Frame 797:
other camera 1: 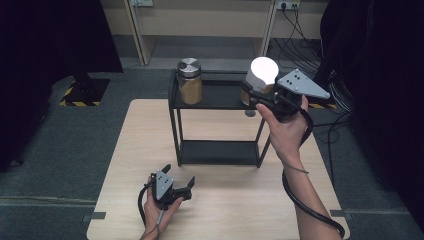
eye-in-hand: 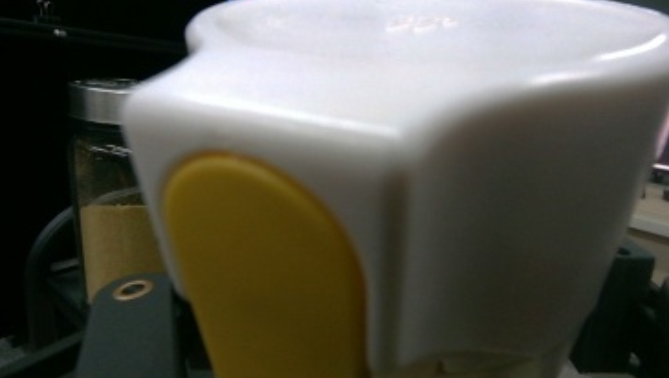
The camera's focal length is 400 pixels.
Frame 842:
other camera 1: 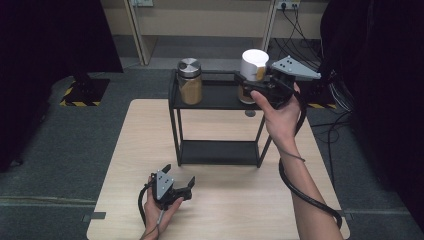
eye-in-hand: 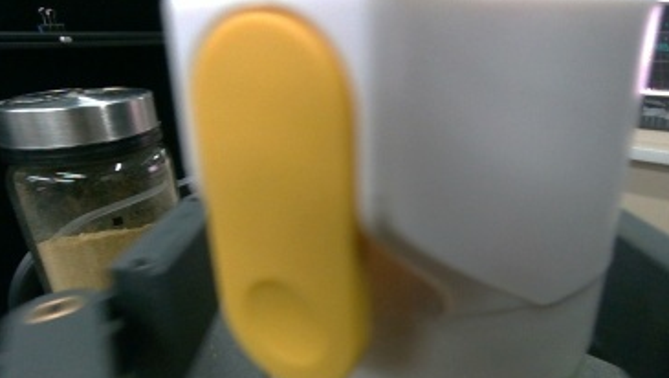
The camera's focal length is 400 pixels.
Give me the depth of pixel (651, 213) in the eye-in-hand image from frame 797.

From where the picture was taken, pixel (651, 213) in the eye-in-hand image from frame 797 is about 45.1 in away.

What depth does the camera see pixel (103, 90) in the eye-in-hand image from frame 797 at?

Measured from the camera, pixel (103, 90) in the eye-in-hand image from frame 797 is 6.7 in away.

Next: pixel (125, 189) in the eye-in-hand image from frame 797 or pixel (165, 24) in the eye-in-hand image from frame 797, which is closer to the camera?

Comparing how far pixel (125, 189) in the eye-in-hand image from frame 797 and pixel (165, 24) in the eye-in-hand image from frame 797 are from the camera, the nearer is pixel (125, 189) in the eye-in-hand image from frame 797.

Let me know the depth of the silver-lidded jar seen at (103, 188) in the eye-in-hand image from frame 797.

In camera coordinates, the silver-lidded jar seen at (103, 188) in the eye-in-hand image from frame 797 has a depth of 6.9 in.

